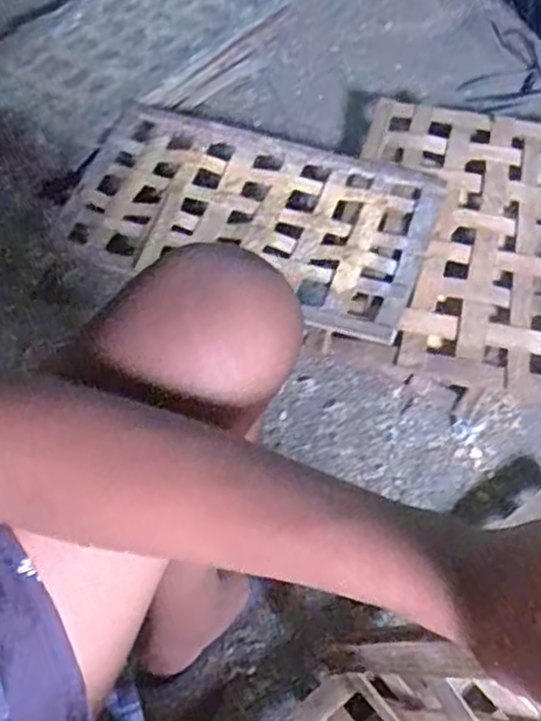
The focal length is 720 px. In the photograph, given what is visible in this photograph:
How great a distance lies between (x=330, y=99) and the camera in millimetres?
1268

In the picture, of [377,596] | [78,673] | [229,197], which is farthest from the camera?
[229,197]

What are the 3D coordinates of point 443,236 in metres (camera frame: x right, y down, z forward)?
(0.251, -0.179, 1.039)

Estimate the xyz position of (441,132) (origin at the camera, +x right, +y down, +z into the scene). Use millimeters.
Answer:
(274, -362, 1155)

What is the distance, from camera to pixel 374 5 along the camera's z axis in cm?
144.7

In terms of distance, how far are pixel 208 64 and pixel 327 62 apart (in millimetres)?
217

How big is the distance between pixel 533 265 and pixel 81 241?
0.654 metres

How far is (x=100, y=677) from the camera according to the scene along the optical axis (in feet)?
1.301

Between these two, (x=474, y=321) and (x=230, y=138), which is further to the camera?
(x=230, y=138)

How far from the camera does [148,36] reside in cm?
129.4

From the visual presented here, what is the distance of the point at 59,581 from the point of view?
37.0 cm

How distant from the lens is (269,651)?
29.88 inches

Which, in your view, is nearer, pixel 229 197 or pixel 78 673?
pixel 78 673

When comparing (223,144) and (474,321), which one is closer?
(474,321)

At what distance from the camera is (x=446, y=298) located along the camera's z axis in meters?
0.980

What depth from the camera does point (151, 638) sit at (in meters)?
0.673

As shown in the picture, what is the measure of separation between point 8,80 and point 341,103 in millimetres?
560

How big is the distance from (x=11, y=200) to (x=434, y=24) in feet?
2.828

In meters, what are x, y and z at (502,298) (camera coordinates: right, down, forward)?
(0.318, -0.085, 0.975)

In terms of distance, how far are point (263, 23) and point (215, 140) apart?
14.46 inches

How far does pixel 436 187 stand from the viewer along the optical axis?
1084 mm

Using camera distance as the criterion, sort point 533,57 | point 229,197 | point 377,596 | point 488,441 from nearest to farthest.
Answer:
point 377,596 → point 488,441 → point 229,197 → point 533,57

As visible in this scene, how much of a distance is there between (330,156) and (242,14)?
0.417 metres
